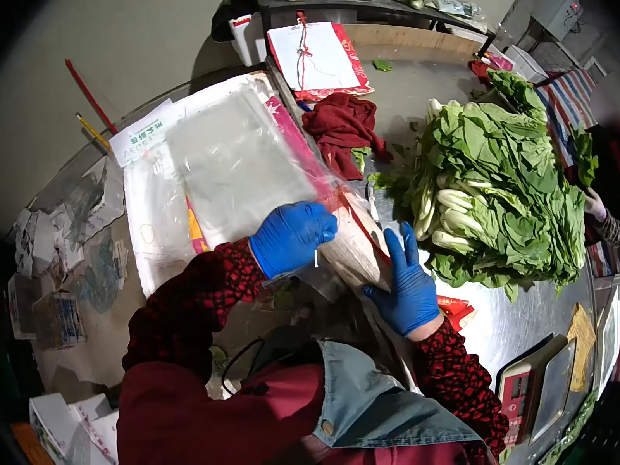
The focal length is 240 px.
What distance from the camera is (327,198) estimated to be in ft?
1.185

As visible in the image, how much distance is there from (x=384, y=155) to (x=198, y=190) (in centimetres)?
45.0

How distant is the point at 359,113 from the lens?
56.1 centimetres

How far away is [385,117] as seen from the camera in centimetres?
59.7

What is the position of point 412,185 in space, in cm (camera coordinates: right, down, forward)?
(23.7, -11.2, 51.0)

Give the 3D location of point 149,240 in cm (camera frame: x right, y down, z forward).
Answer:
(-38.1, 1.3, 47.1)

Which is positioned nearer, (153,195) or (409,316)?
(409,316)

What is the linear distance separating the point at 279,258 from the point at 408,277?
0.553 feet

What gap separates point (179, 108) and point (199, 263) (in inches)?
22.82

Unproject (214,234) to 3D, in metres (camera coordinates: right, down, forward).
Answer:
(-0.198, 0.002, 0.468)

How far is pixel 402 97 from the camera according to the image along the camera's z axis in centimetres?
60.9

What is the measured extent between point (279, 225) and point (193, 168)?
1.197 ft

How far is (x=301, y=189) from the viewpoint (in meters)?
0.486

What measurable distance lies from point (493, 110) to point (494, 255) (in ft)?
1.183

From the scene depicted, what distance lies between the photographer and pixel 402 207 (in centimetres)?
52.0

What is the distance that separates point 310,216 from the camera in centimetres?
28.9

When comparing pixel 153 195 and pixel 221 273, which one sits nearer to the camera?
pixel 221 273

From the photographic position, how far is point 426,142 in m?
0.435

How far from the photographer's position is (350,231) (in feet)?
1.118

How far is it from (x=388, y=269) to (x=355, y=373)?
0.498ft
